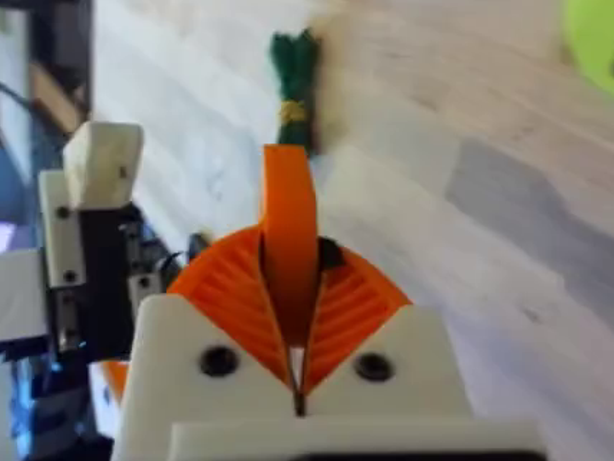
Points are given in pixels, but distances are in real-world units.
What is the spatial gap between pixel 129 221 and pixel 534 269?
24.0 centimetres

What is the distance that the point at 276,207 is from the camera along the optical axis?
18.6cm

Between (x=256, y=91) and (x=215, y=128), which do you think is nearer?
(x=256, y=91)

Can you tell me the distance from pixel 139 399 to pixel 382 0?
0.958ft

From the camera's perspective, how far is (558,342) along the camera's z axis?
265mm

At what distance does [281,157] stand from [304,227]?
2.9 centimetres

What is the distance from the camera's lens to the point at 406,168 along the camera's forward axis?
1.093 feet

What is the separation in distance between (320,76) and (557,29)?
0.18 meters

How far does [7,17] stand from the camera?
2.12m

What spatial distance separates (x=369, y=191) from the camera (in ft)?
1.19

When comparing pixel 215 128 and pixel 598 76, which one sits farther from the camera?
pixel 215 128

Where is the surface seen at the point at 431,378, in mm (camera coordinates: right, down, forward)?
(32, 38, 137)

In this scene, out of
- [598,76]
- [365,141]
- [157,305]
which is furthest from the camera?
[365,141]

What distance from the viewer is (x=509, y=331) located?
0.938 ft

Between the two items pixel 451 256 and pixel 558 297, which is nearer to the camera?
pixel 558 297

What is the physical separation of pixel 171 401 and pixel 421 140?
0.24 meters

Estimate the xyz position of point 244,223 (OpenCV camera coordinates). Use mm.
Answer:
(-61, -7, 511)

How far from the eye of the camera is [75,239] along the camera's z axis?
32.1cm

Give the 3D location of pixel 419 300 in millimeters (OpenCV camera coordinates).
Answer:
(71, 45, 337)

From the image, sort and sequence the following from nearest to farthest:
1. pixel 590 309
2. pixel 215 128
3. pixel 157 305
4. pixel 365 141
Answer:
1. pixel 157 305
2. pixel 590 309
3. pixel 365 141
4. pixel 215 128

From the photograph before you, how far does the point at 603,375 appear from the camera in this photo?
24.9cm

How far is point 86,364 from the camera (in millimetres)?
321

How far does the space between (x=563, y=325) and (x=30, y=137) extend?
2147mm
